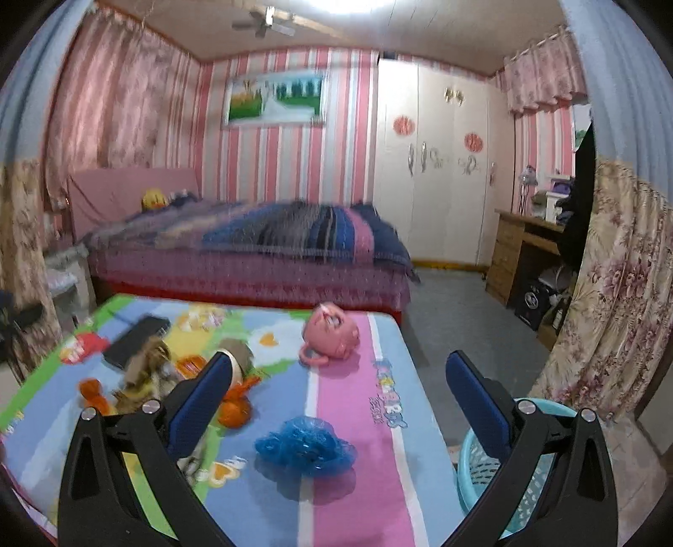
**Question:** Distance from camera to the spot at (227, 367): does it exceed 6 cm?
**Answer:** yes

